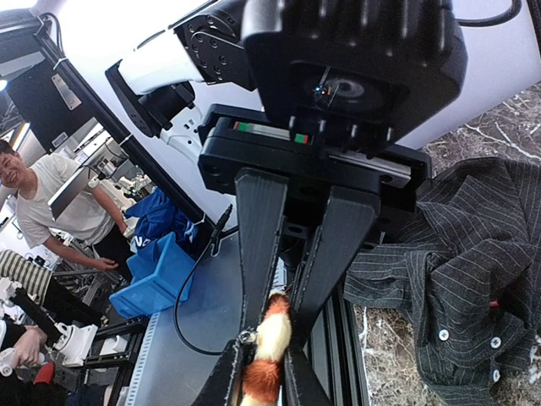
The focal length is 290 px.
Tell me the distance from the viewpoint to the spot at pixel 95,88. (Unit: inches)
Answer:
21.9 inches
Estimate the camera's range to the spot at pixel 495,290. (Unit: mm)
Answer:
213 millimeters
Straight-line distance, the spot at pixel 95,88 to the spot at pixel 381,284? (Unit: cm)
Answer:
68.9 centimeters
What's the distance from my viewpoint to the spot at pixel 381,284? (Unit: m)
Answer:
0.347 meters
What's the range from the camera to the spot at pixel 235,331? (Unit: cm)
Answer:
50.2 centimeters
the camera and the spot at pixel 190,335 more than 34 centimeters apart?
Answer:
yes
